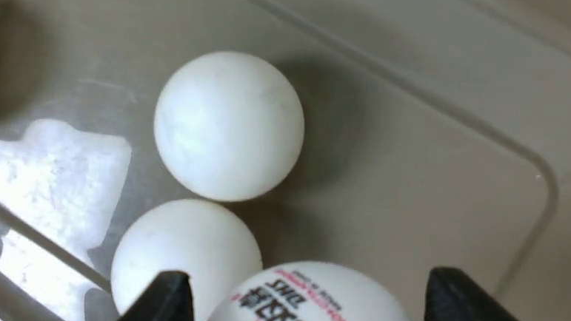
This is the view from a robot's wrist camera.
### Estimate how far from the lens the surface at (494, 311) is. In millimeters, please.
Roughly 97 millimeters from the viewpoint.

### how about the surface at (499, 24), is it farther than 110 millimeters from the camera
yes

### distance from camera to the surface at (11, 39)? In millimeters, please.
About 210 millimeters.

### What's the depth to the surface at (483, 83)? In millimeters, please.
Close to 184 millimeters.

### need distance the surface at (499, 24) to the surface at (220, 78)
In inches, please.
It's about 3 inches.

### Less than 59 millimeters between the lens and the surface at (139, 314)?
no

